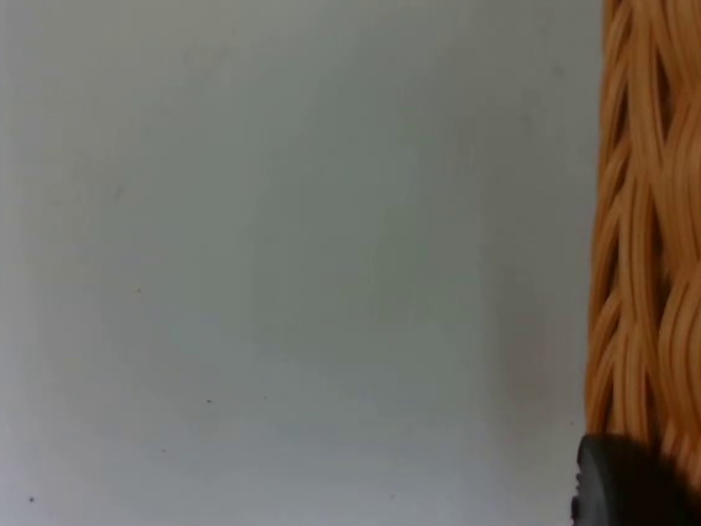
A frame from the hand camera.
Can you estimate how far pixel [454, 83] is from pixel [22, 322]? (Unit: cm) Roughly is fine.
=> 16
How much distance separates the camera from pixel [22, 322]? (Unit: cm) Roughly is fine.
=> 22
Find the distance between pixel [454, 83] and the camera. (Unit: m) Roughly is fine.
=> 0.27
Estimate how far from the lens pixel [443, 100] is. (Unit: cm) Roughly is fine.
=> 27
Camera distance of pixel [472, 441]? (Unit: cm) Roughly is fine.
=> 28
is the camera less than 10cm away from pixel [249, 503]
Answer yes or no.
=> No
